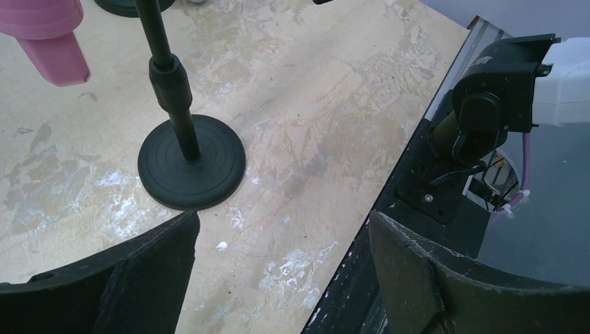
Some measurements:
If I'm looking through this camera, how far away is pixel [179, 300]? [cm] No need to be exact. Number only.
12
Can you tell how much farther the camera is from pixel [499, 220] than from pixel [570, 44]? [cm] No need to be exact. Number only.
11
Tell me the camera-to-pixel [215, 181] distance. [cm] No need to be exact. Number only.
31
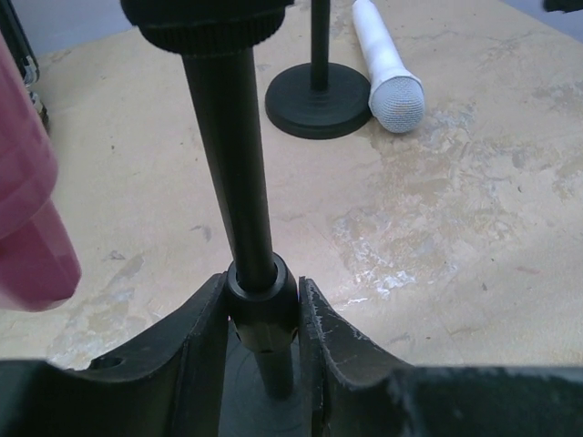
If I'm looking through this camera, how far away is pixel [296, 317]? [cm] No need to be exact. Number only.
13
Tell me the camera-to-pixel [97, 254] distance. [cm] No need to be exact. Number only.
30
